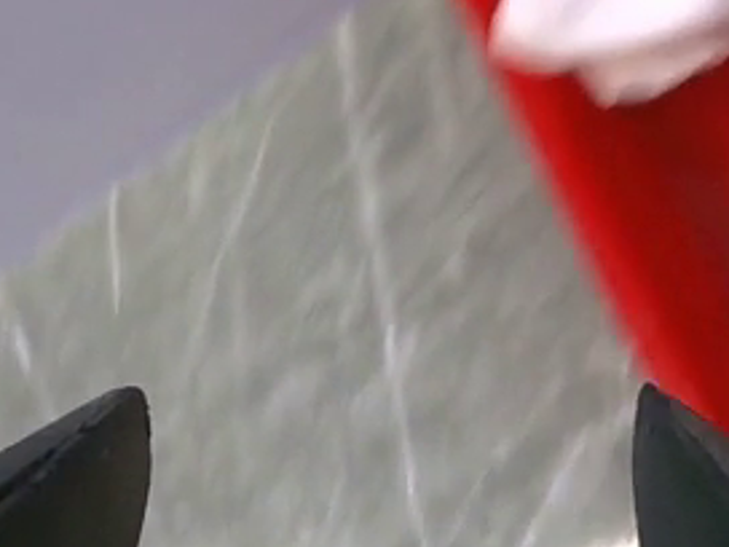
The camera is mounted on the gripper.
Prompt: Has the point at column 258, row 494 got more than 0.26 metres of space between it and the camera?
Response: yes

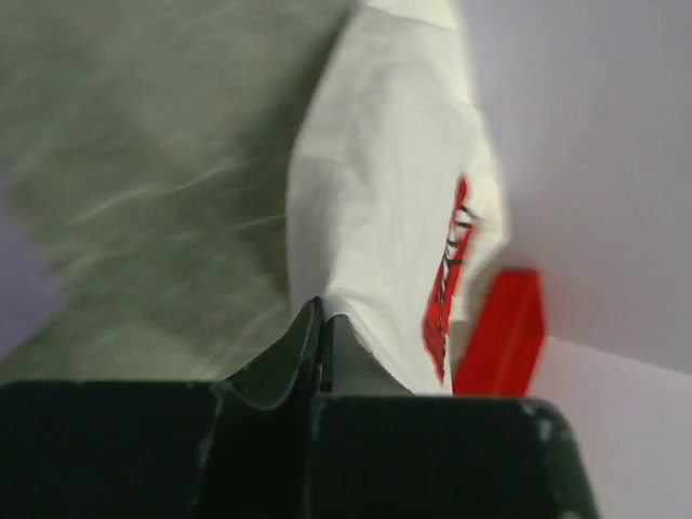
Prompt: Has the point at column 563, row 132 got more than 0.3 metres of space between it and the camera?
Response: yes

